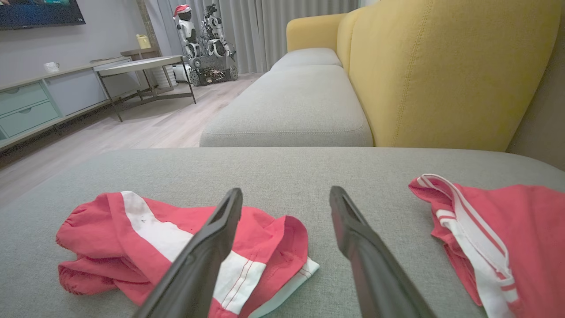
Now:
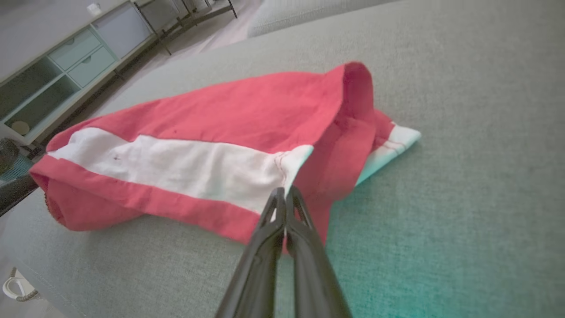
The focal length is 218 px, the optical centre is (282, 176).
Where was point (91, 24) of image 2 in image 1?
[43, 79]
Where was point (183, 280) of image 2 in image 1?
out of view
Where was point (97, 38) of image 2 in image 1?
[45, 93]
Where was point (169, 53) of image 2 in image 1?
[120, 119]
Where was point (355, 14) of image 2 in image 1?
[276, 156]
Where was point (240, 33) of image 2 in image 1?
[196, 118]
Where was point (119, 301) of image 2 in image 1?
out of view
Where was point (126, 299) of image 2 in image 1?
out of view
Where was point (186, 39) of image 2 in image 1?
[141, 110]
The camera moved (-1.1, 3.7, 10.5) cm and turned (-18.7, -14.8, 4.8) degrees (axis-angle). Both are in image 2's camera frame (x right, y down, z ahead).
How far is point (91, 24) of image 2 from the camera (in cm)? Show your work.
In image 1: (43, 79)
Lens distortion: too large to triangulate
Depth ~ 167.4 cm
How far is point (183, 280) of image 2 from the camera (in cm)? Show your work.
In image 1: out of view, so can't triangulate
Depth ~ 15.2 cm
